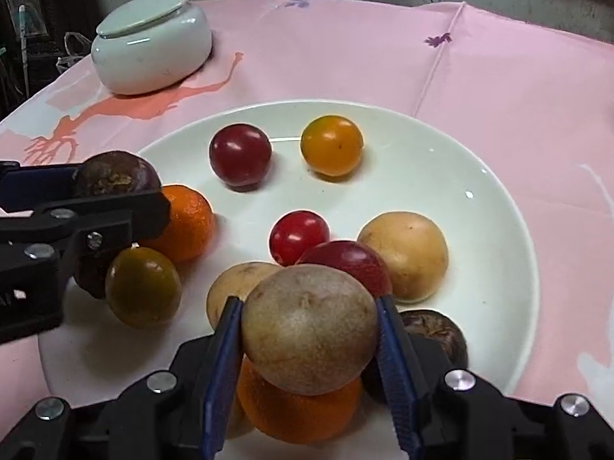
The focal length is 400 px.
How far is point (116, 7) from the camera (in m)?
1.19
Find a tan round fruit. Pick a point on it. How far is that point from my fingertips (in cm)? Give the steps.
Where the fingertips would meet: at (315, 316), depth: about 12.9 cm
Tan round fruit: at (407, 241), depth: about 17.4 cm
Forward = object depth - fingertip depth = 17.4 - 12.9 = 4.5 cm
Right of the fingertips: about 4.2 cm
Down from the fingertips: about -2.1 cm
Straight-line distance = sqrt(forward^2 + right^2 + down^2) = sqrt(4.5^2 + 4.2^2 + (-2.1)^2) = 6.5 cm
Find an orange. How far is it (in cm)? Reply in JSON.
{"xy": [290, 417], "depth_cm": 12.4}
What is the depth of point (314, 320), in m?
0.10
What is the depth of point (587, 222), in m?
0.21
